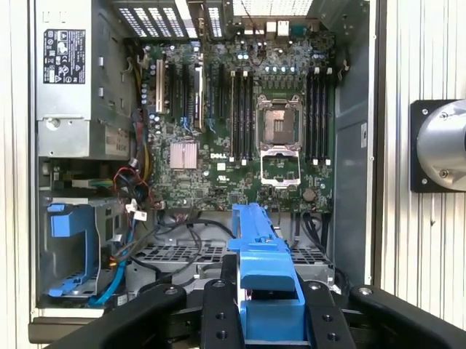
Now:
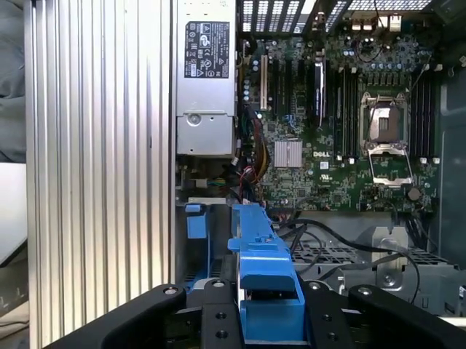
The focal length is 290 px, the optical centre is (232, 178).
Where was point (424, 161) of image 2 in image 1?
[315, 163]
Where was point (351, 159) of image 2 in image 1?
[243, 160]
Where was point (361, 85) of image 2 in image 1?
[257, 88]
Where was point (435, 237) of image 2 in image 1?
[332, 237]
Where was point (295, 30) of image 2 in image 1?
[189, 35]
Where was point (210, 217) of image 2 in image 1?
[80, 216]
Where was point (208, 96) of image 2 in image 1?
[66, 101]
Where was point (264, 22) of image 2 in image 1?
[154, 28]
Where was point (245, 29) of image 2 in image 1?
[139, 34]
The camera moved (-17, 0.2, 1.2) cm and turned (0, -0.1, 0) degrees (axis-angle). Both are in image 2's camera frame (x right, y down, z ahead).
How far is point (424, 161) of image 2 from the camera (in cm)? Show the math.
Same point in image 1: (315, 163)
Lens distortion: small
Without the rotation = (315, 163) rotated by (0, 0.1, 0) degrees = (316, 163)
Parallax in x = 316 - 424 = -108 px
Pixels from centre = 316 - 232 = 84 px
Depth = (focal length · move right - pixels from centre · move ahead) / parallax = (290 · (-17) - 84 · 1.2) / (-108) = (-4930 - 100.8) / (-108) = -5030.8 / (-108) = 46.6 cm
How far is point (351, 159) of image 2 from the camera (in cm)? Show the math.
Same point in image 1: (243, 160)
Lens distortion: small
Without the rotation = (243, 160) rotated by (0, 0.1, 0) degrees = (244, 160)
Parallax in x = 244 - 351 = -107 px
Pixels from centre = 244 - 232 = 12 px
Depth = (focal length · move right - pixels from centre · move ahead) / parallax = (290 · (-17) - 12 · 1.2) / (-107) = (-4930 - 14.4) / (-107) = -4944.4 / (-107) = 46.2 cm
